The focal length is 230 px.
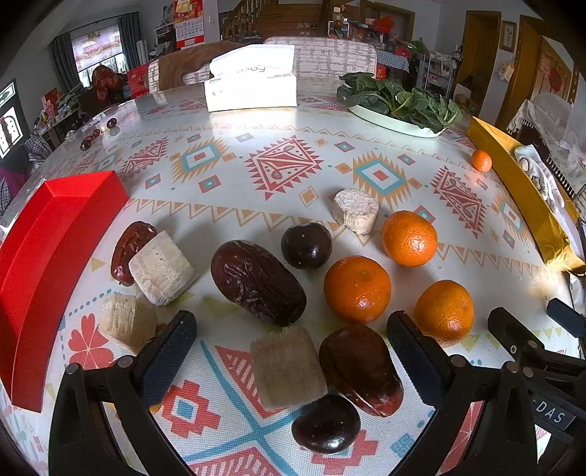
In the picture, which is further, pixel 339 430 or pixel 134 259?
pixel 134 259

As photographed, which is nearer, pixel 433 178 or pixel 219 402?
pixel 219 402

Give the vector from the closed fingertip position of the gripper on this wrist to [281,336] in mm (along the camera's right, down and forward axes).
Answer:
(-4, 1, -45)

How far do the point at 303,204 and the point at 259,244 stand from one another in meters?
0.048

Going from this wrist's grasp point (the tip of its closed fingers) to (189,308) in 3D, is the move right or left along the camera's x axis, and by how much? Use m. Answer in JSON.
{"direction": "left", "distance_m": 0.060}

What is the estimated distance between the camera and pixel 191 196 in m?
0.175

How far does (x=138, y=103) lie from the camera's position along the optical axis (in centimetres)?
46.0

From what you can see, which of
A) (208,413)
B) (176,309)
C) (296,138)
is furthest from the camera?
(296,138)

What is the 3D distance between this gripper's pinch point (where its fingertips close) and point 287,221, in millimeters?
58

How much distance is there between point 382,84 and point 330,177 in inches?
8.04

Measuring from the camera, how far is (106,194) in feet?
0.480

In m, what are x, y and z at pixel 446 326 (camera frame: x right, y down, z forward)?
(0.074, 0.038, 0.085)

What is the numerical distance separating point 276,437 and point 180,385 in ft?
0.183

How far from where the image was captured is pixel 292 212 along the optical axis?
162mm

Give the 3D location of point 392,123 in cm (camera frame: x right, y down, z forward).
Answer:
(13.2, -16.3, 24.6)

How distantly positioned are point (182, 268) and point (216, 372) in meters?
0.057

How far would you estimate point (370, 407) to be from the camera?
68 millimetres

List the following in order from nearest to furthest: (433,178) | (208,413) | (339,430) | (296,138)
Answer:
(339,430) → (208,413) → (433,178) → (296,138)

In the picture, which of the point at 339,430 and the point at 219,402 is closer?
the point at 339,430

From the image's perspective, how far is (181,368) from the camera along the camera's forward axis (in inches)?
3.81

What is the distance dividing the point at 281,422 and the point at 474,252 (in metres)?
0.182

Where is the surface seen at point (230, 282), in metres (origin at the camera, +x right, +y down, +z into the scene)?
(-0.028, 0.016, 0.098)

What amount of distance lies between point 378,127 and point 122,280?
327 mm

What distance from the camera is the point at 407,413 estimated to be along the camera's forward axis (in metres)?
0.081

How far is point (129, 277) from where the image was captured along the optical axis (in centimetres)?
11.2

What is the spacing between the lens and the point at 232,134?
241 millimetres

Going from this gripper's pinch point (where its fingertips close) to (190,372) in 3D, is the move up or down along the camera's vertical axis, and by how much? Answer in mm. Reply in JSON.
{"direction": "down", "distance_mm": 31}
